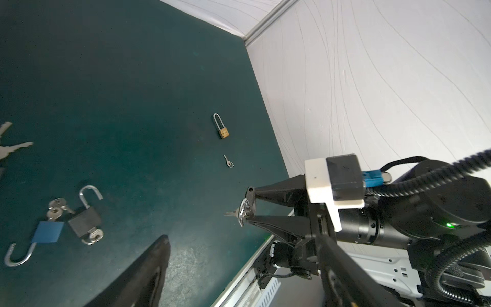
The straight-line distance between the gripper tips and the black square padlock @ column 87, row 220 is 288 millimeters.
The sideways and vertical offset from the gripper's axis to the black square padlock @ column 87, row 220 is 229 millimeters left and 120 millimeters down.
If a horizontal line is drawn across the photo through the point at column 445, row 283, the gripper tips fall above it.
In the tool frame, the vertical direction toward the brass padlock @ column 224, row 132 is down.
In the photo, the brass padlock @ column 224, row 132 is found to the left of the gripper.
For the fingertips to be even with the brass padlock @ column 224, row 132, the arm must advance 416 millimeters.
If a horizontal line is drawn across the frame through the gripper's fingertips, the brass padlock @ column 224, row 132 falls above it.
